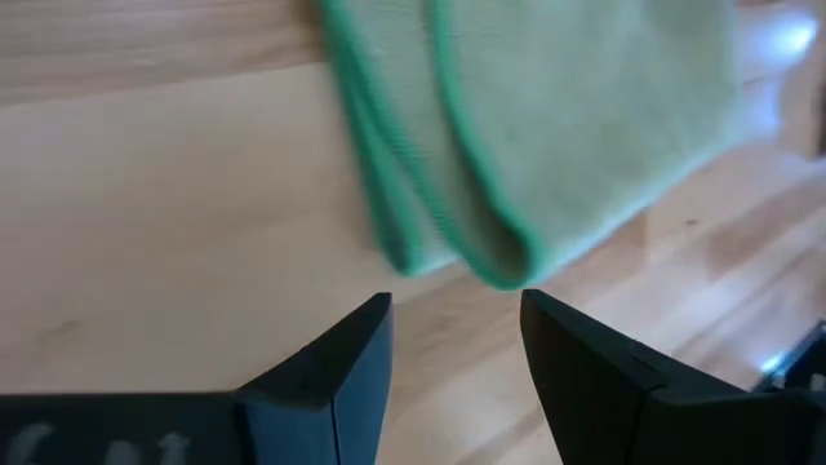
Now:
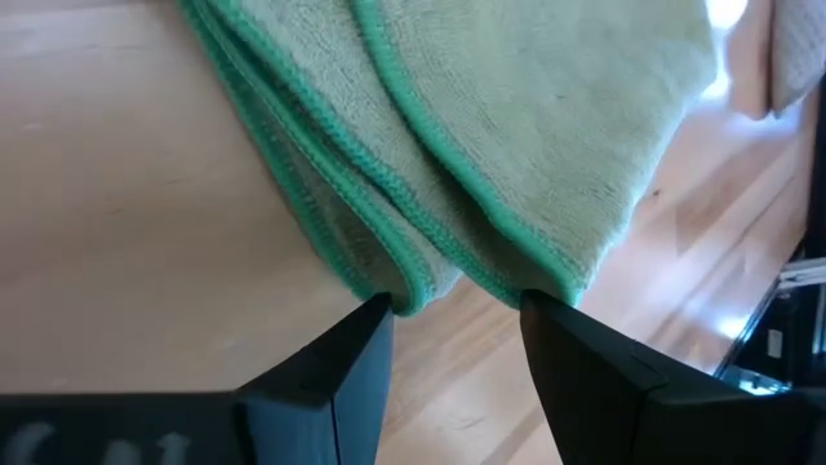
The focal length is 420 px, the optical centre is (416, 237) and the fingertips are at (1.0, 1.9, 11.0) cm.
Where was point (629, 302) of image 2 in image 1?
[656, 319]
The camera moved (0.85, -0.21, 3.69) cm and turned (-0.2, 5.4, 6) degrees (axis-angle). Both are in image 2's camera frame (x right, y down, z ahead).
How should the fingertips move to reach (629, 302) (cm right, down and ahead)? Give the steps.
In image 1: (656, 319)
Lens distortion: small
Corrected for the turn = (656, 319) rotated by (0.2, -5.4, -6) degrees = (613, 291)
Parallax in x = 613 - 629 = -16 px
Pixels from centre = 613 - 416 = 197 px
Depth = (focal length · move right - pixels from centre · move ahead) / parallax = (420 · 0.85 - 197 · 3.69) / (-16) = (357 - 726.93) / (-16) = -369.93 / (-16) = 23.1 cm
Right of the camera = (x - centre x) · depth / focal length = (629 - 416) · 23.1 / 420 = 11.7 cm
Down from the camera = (y - centre y) · depth / focal length = (302 - 237) · 23.1 / 420 = 3.6 cm
Offset = (right, down, depth) - fingertips = (11.7, 3.6, 23.1) - (1.0, 1.9, 11.0) = (10.7, 1.7, 12.1) cm
Between the fingers? no
